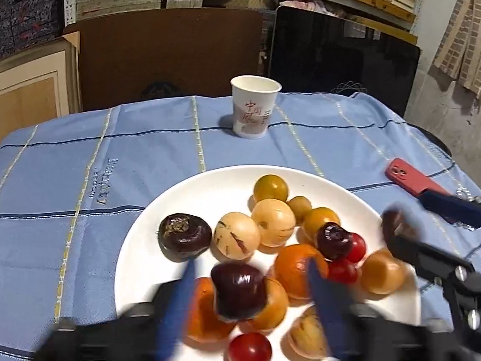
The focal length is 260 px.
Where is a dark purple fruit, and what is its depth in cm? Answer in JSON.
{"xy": [240, 290], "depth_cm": 11.5}
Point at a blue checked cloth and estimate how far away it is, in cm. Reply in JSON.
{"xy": [45, 181], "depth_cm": 26.8}
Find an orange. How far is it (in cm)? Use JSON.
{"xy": [204, 320], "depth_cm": 14.9}
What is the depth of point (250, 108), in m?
0.35
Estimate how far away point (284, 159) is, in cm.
36.5
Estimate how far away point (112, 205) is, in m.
0.26
